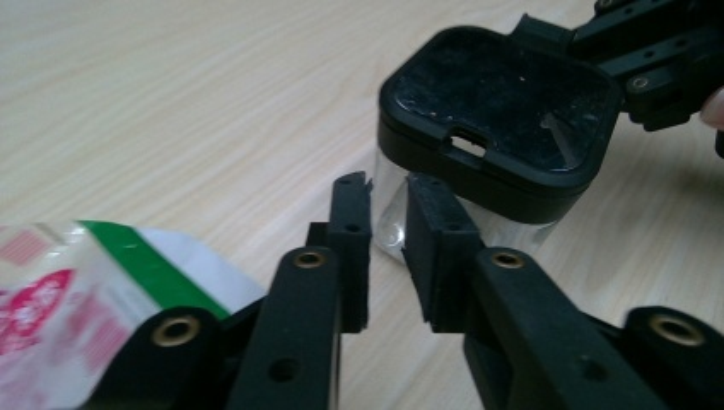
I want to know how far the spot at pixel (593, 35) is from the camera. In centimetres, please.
about 17.9 cm
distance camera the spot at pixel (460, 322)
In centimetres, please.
about 7.9 cm
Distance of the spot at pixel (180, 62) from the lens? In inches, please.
about 11.2 in
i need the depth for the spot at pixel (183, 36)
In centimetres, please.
about 30.7 cm
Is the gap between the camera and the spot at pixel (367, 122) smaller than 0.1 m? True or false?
false
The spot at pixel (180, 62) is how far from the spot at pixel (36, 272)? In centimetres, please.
about 21.2 cm
